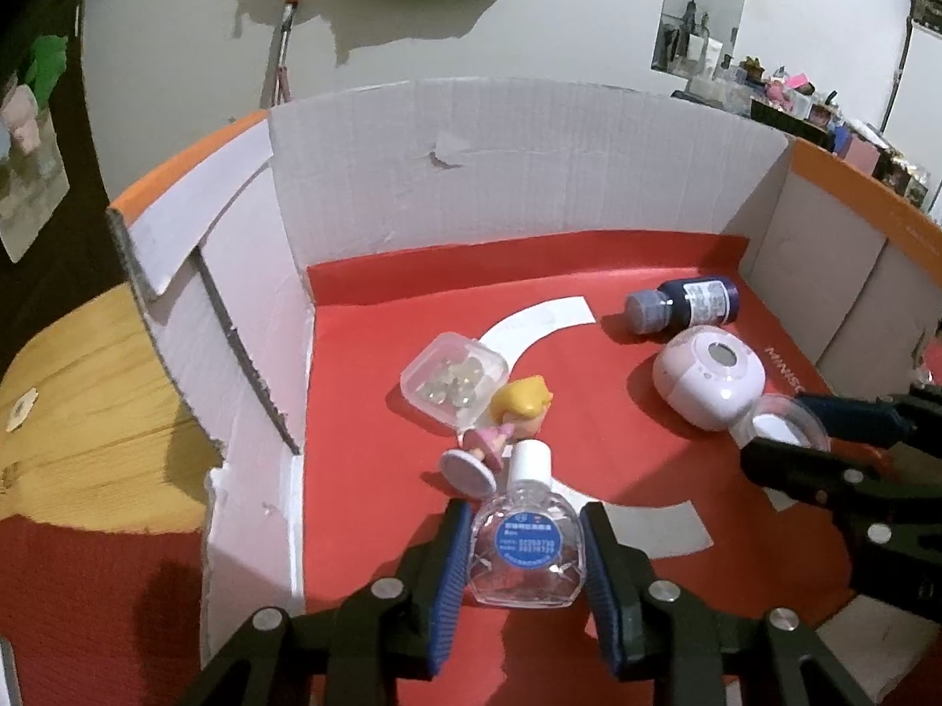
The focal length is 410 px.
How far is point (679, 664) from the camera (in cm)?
5.6
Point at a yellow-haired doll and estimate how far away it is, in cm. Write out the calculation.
Location: (522, 403)
Edge pixels: (495, 423), (551, 393)
Apparent size = sqrt((551 - 495)**2 + (423 - 393)**2) = 64 px
True size ~ 2.2 cm
Depth = focal length * true size / apparent size = 410 * 2.2 / 64 = 14.1 cm
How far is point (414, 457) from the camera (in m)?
0.141
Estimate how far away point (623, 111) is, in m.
0.151
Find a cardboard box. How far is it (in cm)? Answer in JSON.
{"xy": [307, 187], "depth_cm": 13.6}
